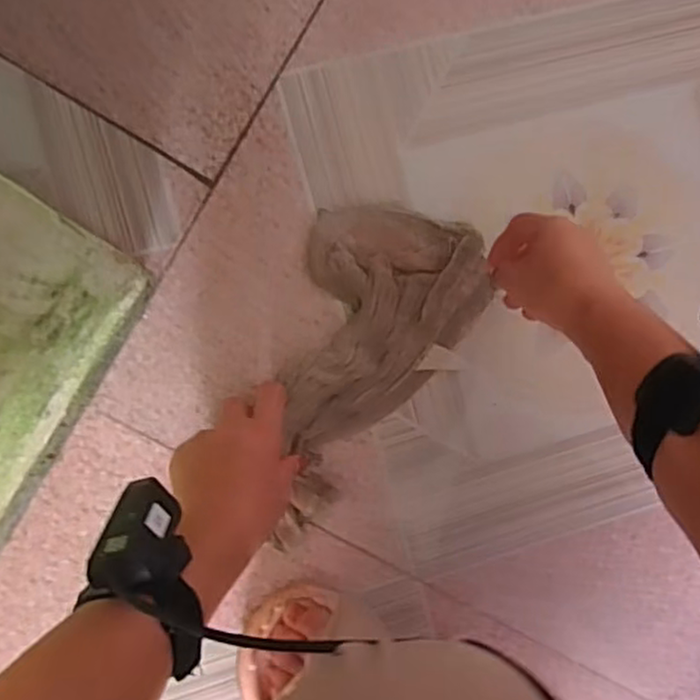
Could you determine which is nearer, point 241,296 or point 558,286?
point 558,286

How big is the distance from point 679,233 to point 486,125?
198 mm

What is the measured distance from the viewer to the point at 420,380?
0.568m

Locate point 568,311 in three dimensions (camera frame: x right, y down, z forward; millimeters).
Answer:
(127, -22, 396)

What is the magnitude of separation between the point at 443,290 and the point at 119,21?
0.328m

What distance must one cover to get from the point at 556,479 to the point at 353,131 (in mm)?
338

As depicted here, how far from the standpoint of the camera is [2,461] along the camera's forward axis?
1.389 feet

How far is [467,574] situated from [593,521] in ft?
0.394

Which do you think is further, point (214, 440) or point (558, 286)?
point (214, 440)

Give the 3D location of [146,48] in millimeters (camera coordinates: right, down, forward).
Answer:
(-158, -234, 540)

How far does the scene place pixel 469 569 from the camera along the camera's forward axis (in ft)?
1.881

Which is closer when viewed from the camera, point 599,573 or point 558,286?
point 558,286

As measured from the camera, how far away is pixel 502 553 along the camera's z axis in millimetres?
579

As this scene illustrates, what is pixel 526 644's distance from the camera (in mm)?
582

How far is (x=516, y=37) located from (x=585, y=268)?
273mm

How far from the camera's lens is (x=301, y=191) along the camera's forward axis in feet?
1.814

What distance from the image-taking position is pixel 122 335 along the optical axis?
533 millimetres

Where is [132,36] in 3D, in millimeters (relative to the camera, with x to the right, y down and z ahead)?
(-168, -243, 539)

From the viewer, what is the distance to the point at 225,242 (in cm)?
54.8

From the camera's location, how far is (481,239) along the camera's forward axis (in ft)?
1.831

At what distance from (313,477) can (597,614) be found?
0.928ft

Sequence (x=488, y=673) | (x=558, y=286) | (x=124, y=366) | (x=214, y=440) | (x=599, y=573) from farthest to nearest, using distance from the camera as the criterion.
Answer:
(x=599, y=573), (x=124, y=366), (x=214, y=440), (x=558, y=286), (x=488, y=673)

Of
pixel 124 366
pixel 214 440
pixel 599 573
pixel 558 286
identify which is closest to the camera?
pixel 558 286
